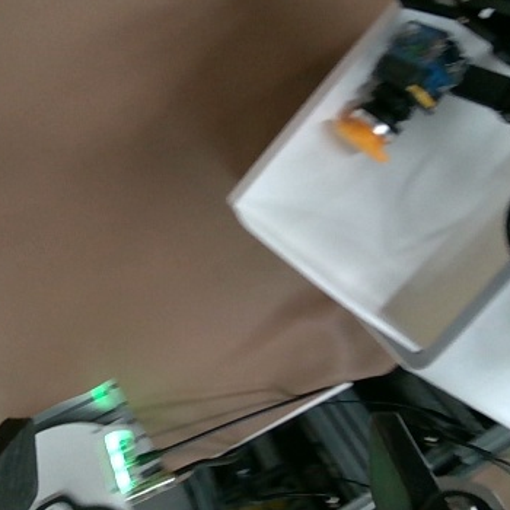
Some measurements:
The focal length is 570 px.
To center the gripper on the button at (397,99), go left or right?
right
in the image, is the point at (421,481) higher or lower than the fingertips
lower
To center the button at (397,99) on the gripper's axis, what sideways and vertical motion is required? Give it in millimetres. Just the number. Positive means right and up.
[107, 117]
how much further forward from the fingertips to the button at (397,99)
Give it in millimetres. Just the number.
198
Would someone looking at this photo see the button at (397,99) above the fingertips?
yes
